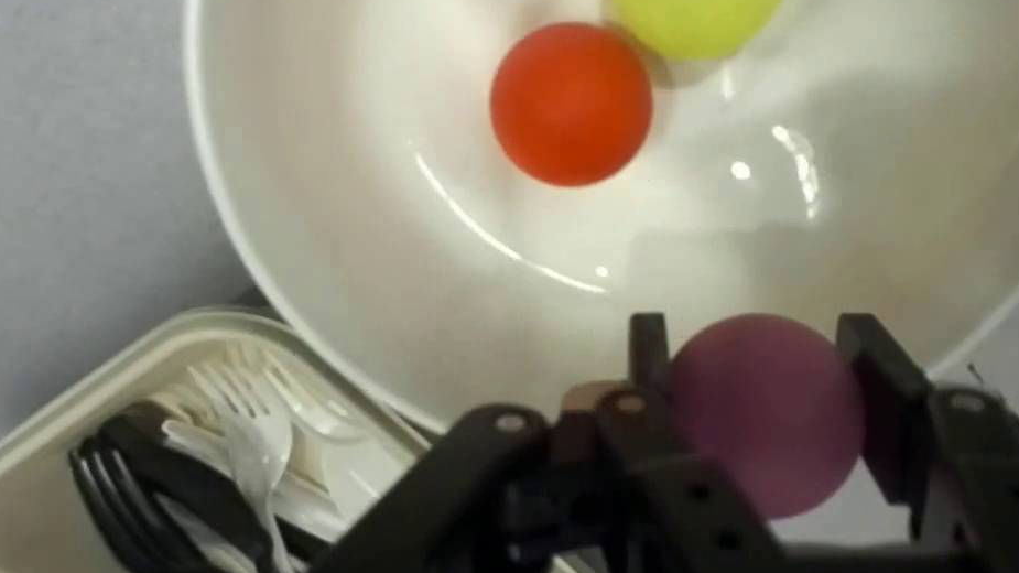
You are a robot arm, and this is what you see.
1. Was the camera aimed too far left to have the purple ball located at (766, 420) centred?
yes
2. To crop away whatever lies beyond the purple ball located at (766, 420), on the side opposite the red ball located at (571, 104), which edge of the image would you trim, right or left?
right
